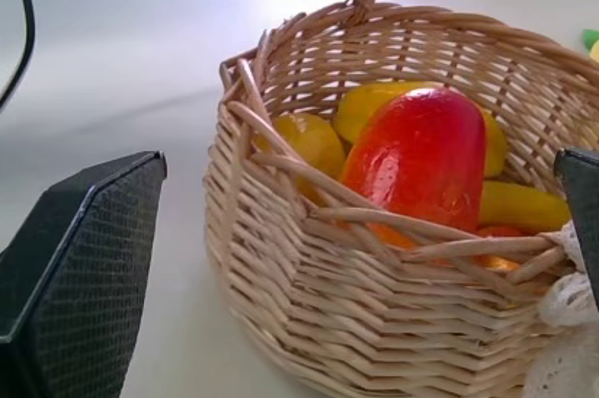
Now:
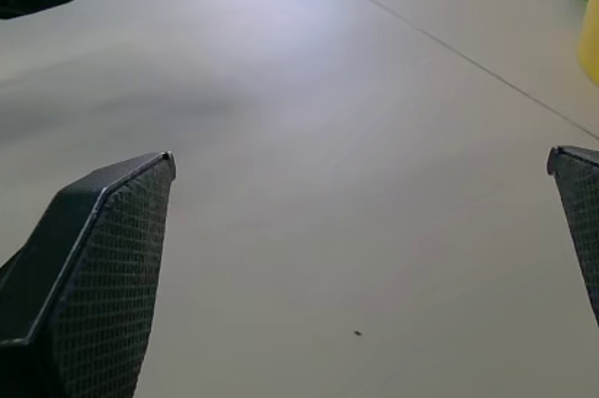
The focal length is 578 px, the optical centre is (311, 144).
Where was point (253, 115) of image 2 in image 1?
hidden
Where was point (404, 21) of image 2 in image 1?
hidden
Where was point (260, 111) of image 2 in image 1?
hidden
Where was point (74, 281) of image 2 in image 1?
on the gripper
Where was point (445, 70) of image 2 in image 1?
hidden
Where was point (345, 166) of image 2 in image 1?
hidden
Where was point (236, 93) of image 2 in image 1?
hidden
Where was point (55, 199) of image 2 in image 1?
on the gripper
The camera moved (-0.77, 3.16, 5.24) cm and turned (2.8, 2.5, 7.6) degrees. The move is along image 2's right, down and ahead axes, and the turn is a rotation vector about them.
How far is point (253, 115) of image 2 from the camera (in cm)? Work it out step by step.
In image 1: hidden, so can't triangulate
Estimated depth ≈ 32.5 cm
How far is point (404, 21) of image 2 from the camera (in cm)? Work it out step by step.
In image 1: hidden, so can't triangulate
Estimated depth ≈ 44.6 cm
